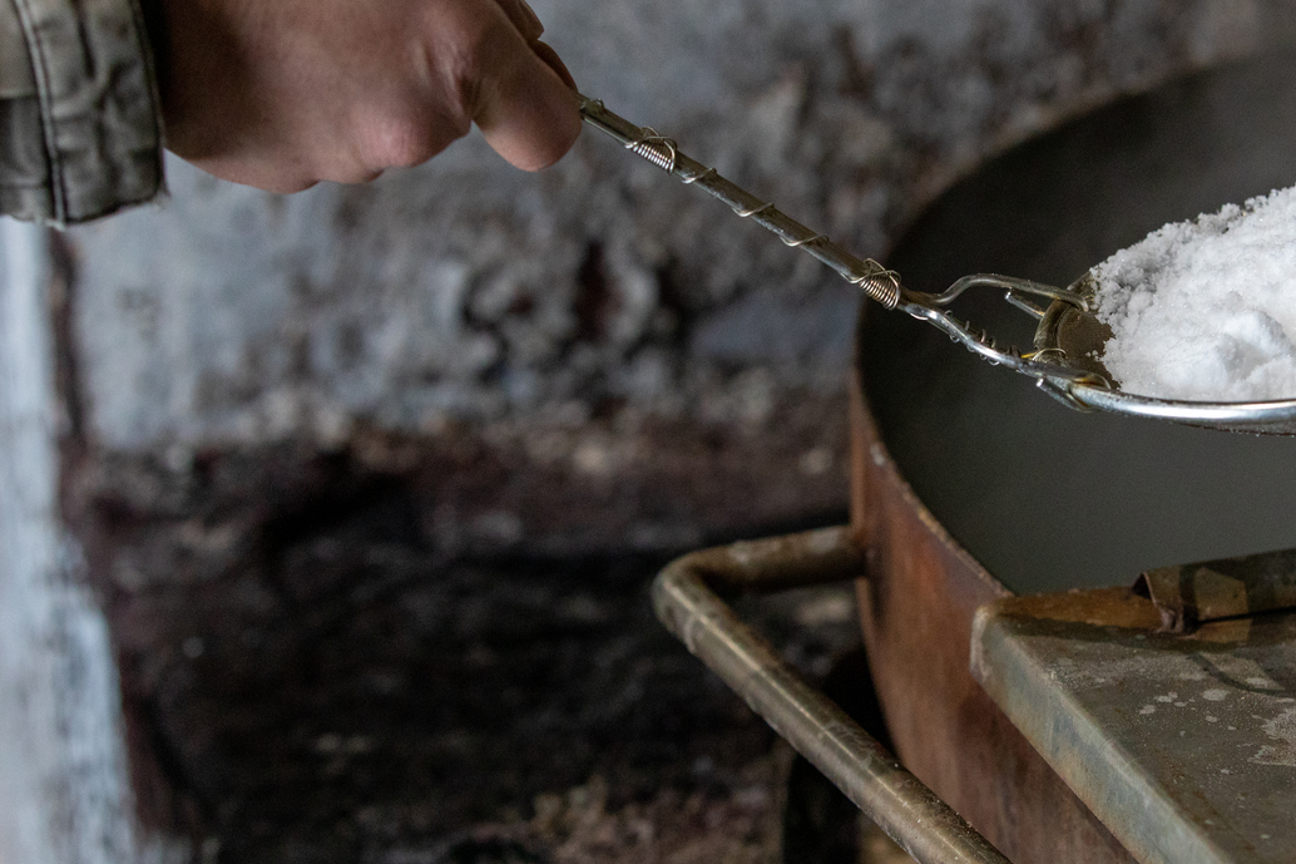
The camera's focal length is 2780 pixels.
camera depth of the metal ladle:
30.5in
camera-nearest of the spot at pixel column 1059, row 488 and the wire-wrapped handle located at column 852, row 261:
The wire-wrapped handle located at column 852, row 261
measured depth of the ladle handle located at column 747, row 202:
31.0in
